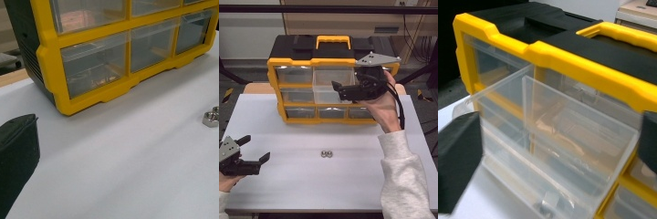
Prompt: How far is the spot at column 629, row 173 away from the spot at column 655, row 203 (inches)?
Response: 1.3 inches.

Prompt: Distance between the spot at column 528, row 79 and the spot at column 591, row 170 please
I need it in inches.
Response: 4.8 inches.

Prompt: Quick sanity check: the spot at column 528, row 79 more than 10 inches out from the camera?
Response: No.

Prompt: Work out how far the spot at column 537, row 49 is from the camera's viewpoint. I need it in inches.
Response: 7.3 inches.

Prompt: What's the depth to the spot at column 592, row 110 (inches)?
Response: 6.4 inches.

Prompt: distance camera the spot at column 442, row 70
I need it in inches.
Response: 57.5 inches.

Prompt: From the camera's point of view, which is nearer: the spot at column 655, row 203 or the spot at column 591, row 170?
Response: The spot at column 655, row 203.

Prompt: what depth is the spot at column 629, row 173 at
I need it in inches.
Response: 7.8 inches.

